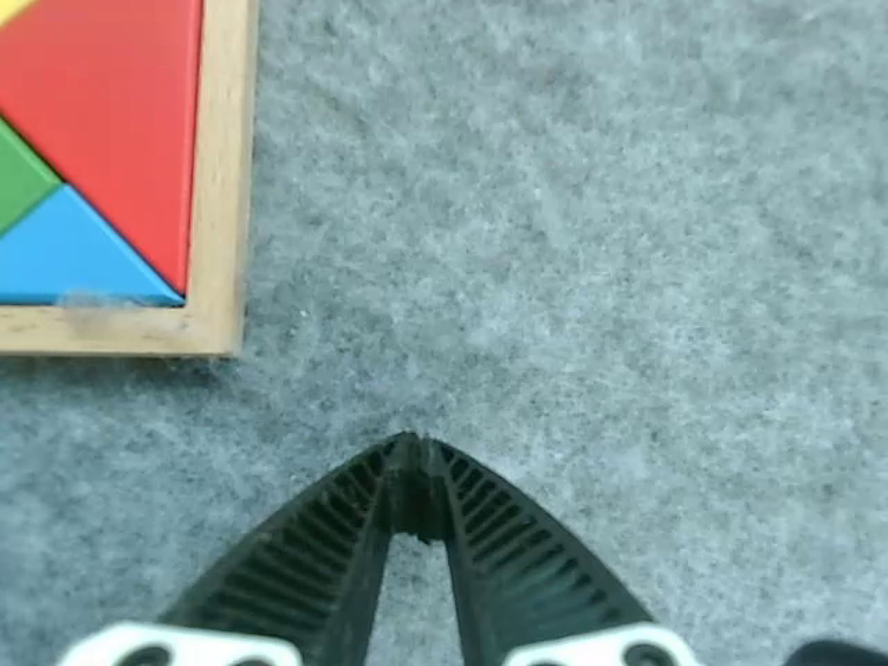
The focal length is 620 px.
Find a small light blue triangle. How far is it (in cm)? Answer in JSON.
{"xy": [63, 255], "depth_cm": 12.4}
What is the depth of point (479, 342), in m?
0.138
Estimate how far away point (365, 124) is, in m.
0.143
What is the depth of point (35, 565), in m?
0.124
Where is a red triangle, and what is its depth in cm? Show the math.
Location: (97, 72)
Edge pixels: (23, 136), (194, 146)
Size in pixels = sqrt((194 - 23)**2 + (146 - 136)**2) = 171 px
Real size ~ 3.3 cm
Distance = focal length * real size / size in pixels = 620 * 3.3 / 171 = 12.0 cm
